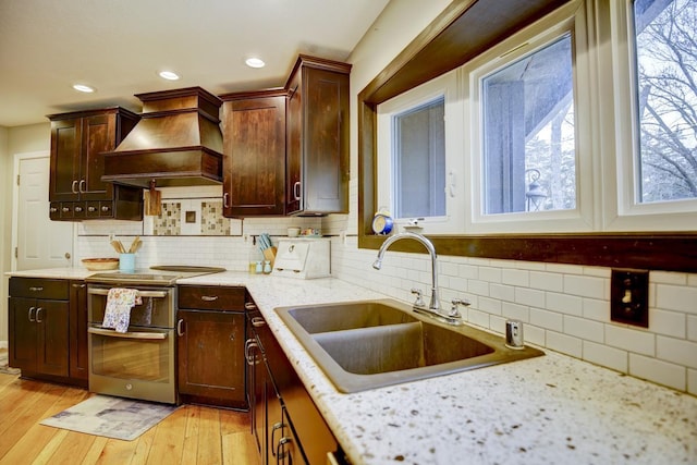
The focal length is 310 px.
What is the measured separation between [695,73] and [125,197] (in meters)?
3.60

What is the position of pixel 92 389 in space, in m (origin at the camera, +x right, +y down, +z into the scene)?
(-1.95, 1.20, 2.40)

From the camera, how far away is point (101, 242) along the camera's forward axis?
3.22m

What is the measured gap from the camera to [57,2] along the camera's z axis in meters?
1.64

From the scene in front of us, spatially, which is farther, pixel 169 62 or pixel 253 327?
pixel 169 62

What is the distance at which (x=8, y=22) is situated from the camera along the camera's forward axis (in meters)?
1.77

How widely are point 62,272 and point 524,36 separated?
3.61 meters

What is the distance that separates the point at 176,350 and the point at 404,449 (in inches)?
88.9

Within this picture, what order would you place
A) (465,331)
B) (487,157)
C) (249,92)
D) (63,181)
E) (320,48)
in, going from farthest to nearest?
(63,181)
(249,92)
(320,48)
(487,157)
(465,331)

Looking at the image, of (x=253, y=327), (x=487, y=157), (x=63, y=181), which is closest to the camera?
(x=487, y=157)

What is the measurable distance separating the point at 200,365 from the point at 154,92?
2230 mm

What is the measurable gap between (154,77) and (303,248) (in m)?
1.78

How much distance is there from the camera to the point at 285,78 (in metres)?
2.54

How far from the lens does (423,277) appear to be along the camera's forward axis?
142 centimetres

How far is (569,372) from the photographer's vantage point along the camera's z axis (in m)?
0.74

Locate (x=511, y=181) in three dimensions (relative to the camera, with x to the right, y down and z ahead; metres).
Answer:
(0.62, -0.19, 1.19)

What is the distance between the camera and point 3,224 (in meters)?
3.43

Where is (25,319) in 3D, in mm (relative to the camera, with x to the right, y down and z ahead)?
(-2719, 734, 2650)

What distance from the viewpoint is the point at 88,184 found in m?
2.85

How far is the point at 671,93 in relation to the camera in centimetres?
75

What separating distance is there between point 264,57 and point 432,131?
1.35 metres

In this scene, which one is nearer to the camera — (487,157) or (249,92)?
(487,157)

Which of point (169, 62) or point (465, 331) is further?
point (169, 62)
